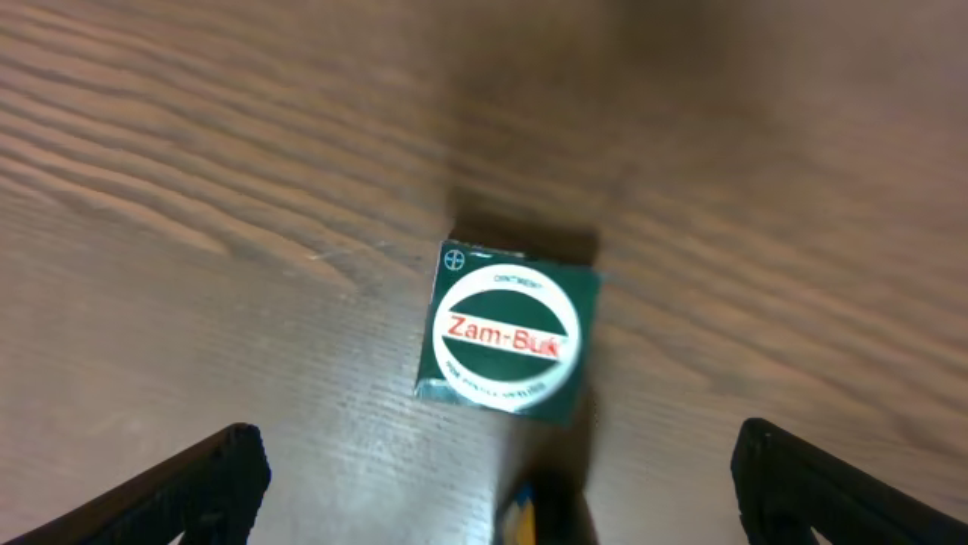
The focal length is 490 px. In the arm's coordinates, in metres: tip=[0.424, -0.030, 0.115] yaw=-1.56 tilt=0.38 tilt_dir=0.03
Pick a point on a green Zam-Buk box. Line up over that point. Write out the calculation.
Green Zam-Buk box: pixel (507, 327)
Going straight down, the gripper lands at: (487, 344)
Gap right in the image ≈ 0.007 m
Gap up in the image ≈ 0.006 m
Image right, in the arm's axes = (cos(yaw), sin(yaw)) = (cos(-1.56), sin(-1.56)) = (0.011, -1.000)
Image up, in the arm's axes = (-sin(yaw), cos(yaw)) = (1.000, 0.011)
Move = gap right · image right + gap up · image up = 0.007 · (0.011, -1.000) + 0.006 · (1.000, 0.011) = (0.006, -0.007) m
New position = tip + move = (0.424, -0.030) + (0.006, -0.007) = (0.430, -0.037) m
Distance to move = √(0.006² + (-0.007)²) = 0.009 m
Already lined up (within 0.02 m)? 0.009 < 0.02, so yes
